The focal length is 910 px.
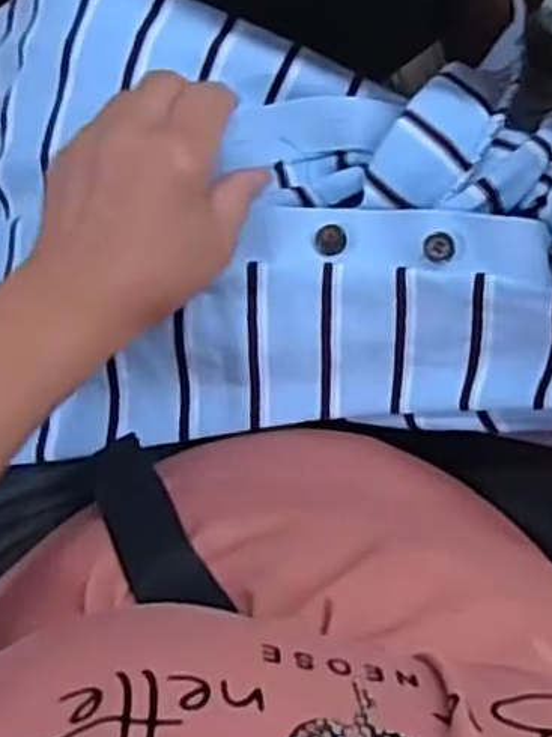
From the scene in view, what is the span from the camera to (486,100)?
0.410m

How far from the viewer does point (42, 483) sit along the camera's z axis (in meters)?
0.444

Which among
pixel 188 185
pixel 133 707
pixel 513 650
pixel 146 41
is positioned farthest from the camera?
pixel 146 41

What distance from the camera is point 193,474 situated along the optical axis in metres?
0.370

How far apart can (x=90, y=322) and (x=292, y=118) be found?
0.146 metres

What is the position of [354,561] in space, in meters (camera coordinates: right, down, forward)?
(0.027, 0.063, 0.315)

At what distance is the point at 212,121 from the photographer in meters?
0.380

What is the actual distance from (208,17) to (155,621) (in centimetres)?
29.8

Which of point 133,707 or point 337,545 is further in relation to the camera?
point 337,545

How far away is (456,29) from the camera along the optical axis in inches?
26.52

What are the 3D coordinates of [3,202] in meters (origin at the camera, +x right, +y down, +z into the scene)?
(-0.134, -0.084, 0.456)

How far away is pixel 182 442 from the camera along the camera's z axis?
0.432m

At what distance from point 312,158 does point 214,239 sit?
3.18 inches

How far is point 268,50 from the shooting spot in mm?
429

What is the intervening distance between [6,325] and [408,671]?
0.622 feet

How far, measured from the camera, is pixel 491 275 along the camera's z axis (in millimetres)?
377

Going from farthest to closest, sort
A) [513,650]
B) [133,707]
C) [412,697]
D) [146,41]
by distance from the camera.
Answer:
[146,41], [513,650], [412,697], [133,707]

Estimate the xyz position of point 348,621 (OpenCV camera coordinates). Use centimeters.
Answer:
(2.3, 7.7, 29.4)

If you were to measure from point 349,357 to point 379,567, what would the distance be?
0.124m

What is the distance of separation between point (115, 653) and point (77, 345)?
148 millimetres

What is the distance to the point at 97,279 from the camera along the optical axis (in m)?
0.351

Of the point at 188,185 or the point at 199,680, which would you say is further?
the point at 188,185

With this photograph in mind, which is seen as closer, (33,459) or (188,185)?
(188,185)
